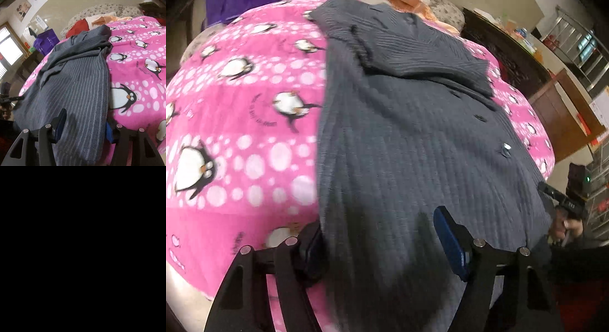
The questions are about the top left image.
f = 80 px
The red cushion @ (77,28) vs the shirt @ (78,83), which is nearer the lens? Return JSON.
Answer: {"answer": "shirt"}
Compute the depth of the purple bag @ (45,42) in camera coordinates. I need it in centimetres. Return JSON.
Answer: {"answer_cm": 79.3}
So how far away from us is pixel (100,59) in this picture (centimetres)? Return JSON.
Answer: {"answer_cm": 20.1}
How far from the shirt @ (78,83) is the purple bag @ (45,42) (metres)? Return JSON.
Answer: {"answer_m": 0.907}
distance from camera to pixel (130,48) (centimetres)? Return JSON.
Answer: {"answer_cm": 20.8}
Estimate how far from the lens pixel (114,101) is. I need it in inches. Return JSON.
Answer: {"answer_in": 4.8}
